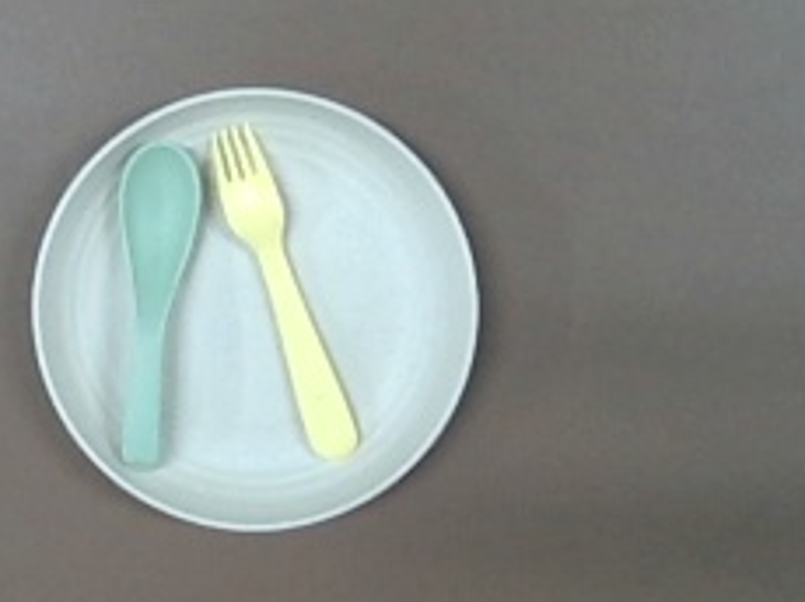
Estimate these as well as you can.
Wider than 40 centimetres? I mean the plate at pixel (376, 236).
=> Nope.
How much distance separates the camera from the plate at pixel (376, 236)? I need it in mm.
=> Approximately 621 millimetres.
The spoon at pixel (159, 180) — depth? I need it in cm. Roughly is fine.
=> Depth: 61 centimetres.
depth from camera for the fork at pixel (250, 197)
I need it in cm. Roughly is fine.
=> Approximately 61 centimetres.
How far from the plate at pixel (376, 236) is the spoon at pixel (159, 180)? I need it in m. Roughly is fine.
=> Around 0.10 metres, point to point.
